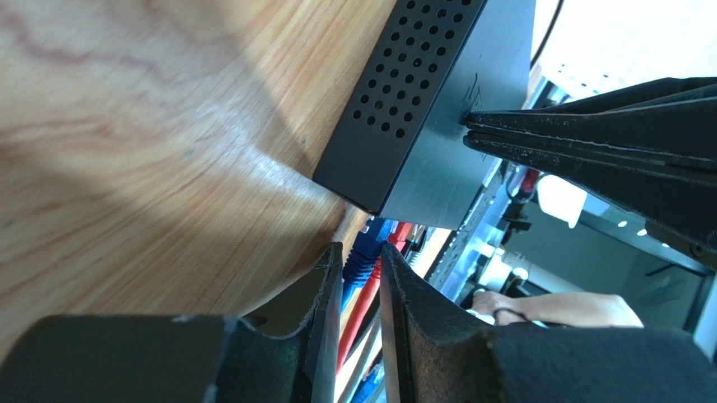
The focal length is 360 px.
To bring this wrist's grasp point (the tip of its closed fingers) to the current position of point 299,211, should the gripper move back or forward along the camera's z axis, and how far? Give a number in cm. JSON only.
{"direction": "back", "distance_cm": 3.0}

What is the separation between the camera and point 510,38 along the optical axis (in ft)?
0.46

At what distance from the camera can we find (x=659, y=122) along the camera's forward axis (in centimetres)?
9.8

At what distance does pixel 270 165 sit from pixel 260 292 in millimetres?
47

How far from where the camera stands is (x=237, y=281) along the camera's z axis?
0.11 meters

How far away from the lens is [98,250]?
0.218 feet

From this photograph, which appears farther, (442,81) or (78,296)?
(442,81)

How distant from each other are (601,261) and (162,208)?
17.495 feet

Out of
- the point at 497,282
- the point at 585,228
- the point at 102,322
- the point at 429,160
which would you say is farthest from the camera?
the point at 585,228

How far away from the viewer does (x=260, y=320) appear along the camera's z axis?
2.83 inches

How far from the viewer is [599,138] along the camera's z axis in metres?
0.11

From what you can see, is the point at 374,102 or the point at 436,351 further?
the point at 374,102

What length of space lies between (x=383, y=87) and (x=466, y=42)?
0.087 ft

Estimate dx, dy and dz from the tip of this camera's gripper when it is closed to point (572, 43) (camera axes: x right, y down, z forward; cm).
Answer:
(20.4, -17.6, 19.9)

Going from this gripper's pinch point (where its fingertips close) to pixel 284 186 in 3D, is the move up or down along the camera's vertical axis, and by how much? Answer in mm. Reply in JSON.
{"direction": "up", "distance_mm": 24}

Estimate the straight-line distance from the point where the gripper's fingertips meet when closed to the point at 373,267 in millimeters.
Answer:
8

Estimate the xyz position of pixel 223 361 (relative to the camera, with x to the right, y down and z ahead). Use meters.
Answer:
(-0.013, 0.014, 0.032)

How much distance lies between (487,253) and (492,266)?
168 mm

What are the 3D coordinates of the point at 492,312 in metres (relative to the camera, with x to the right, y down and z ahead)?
(0.312, 0.261, 0.879)

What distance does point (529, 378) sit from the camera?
0.098ft

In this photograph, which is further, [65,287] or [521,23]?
[521,23]

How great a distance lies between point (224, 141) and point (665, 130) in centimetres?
11.4

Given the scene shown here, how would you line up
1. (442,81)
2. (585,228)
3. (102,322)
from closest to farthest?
(102,322) → (442,81) → (585,228)

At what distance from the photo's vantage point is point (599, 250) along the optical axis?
4.51m

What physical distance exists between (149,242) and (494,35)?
0.12m

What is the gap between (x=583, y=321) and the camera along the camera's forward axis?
81.5 centimetres

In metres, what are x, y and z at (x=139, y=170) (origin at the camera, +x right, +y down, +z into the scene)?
(-0.041, -0.006, 0.066)
